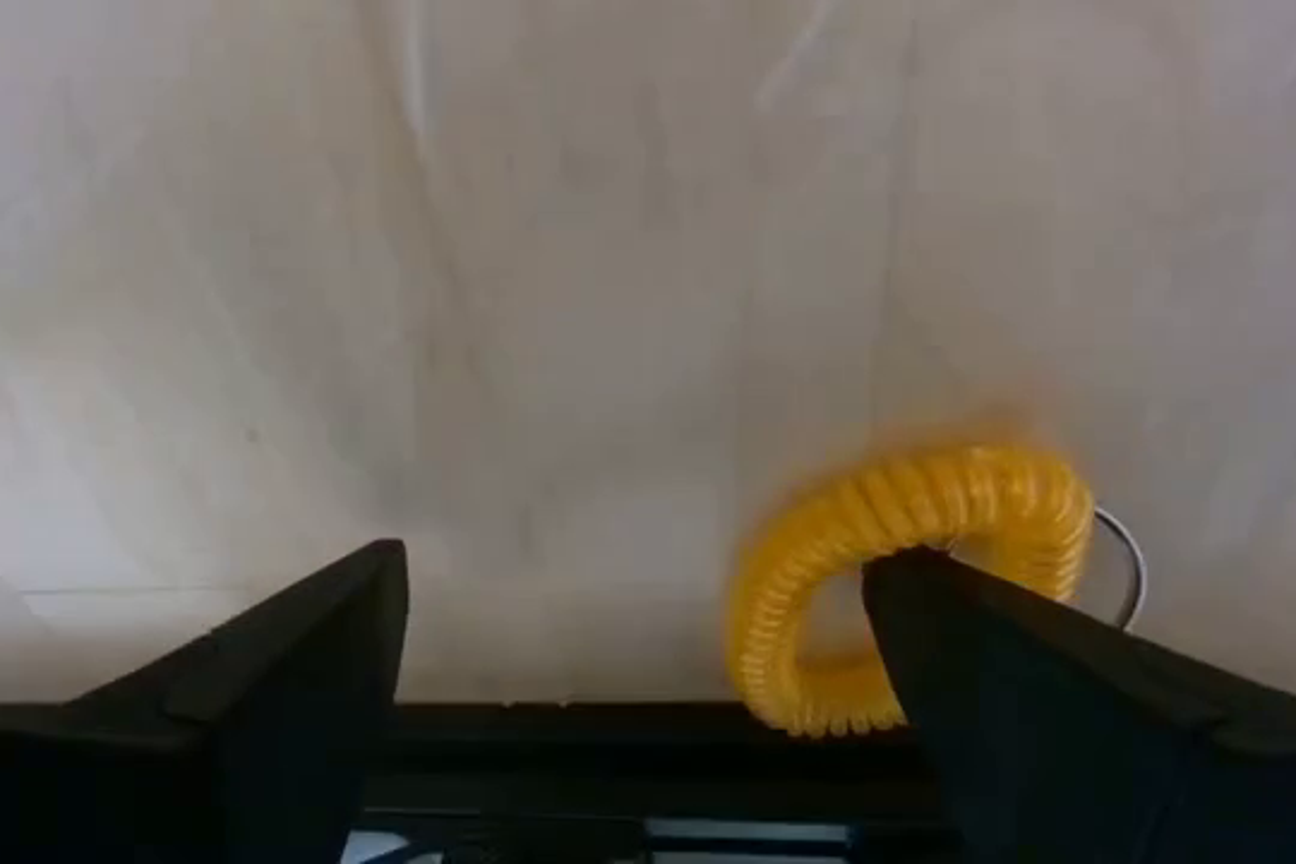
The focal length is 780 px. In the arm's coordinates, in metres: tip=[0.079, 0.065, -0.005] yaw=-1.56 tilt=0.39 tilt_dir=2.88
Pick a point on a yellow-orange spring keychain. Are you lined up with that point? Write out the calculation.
Yellow-orange spring keychain: at (997, 495)
Where the gripper would land: (636, 531)
Gap right in the picture ≈ 0.044 m
Gap up in the picture ≈ 0.017 m
Picture right, in the arm's axes = (cos(yaw), sin(yaw)) = (cos(-1.56), sin(-1.56)) = (0.011, -1.000)
Picture up, in the arm's axes = (-sin(yaw), cos(yaw)) = (1.000, 0.011)
Move = gap right * picture right + gap up * picture up = 0.044 * (0.011, -1.000) + 0.017 * (1.000, 0.011) = (0.017, -0.044) m
New position = tip + move = (0.079, 0.065) + (0.017, -0.044) = (0.096, 0.021) m
Distance to move = sqrt(0.017^2 + (-0.044)^2) = 0.047 m
Lined up (within 0.02 m)? 0.047 >= 0.02, so no
